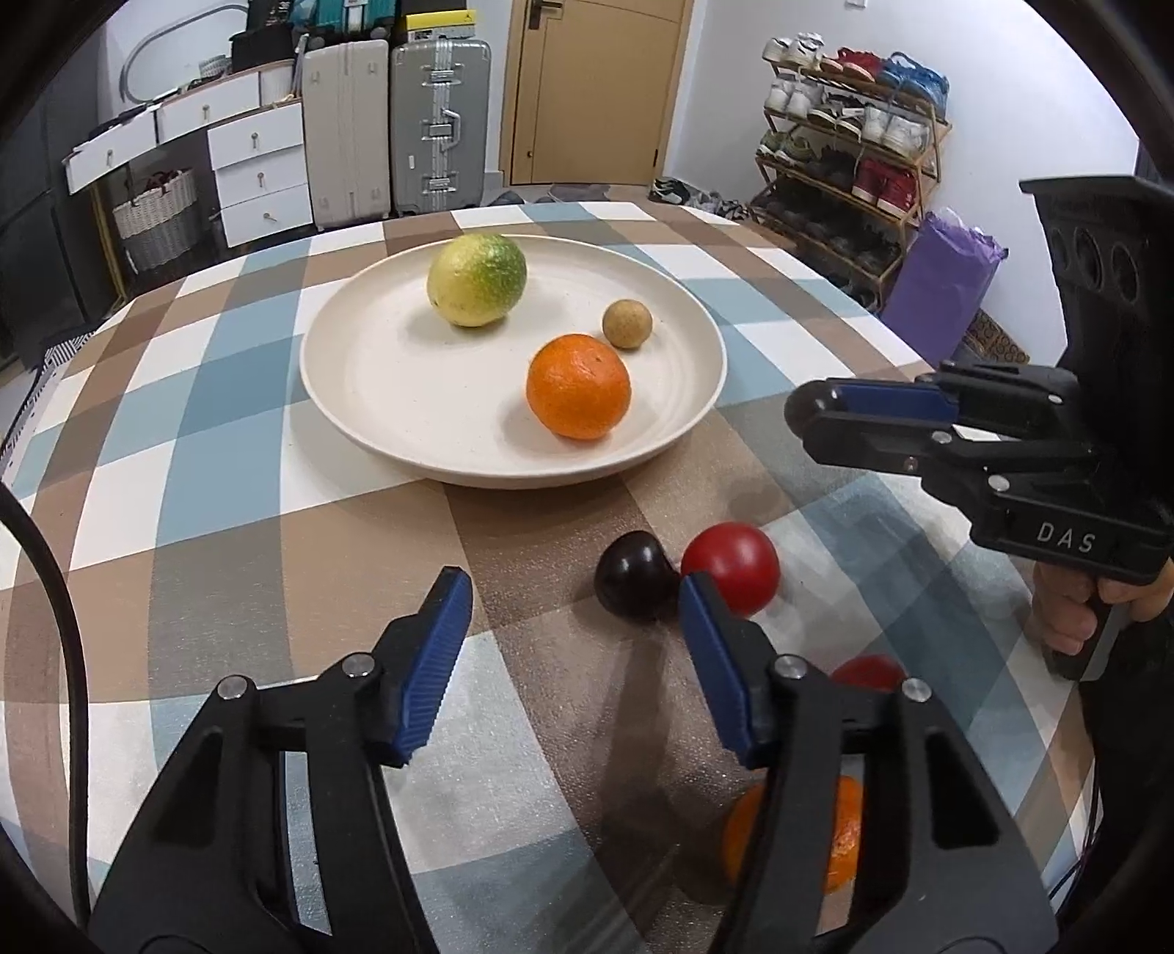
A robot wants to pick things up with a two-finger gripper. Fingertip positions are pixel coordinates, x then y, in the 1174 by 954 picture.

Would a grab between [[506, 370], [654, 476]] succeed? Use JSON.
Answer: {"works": false, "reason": "blocked"}

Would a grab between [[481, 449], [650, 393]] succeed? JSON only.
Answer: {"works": true}

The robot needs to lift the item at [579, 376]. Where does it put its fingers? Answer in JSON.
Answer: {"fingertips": [[500, 407], [651, 429]]}

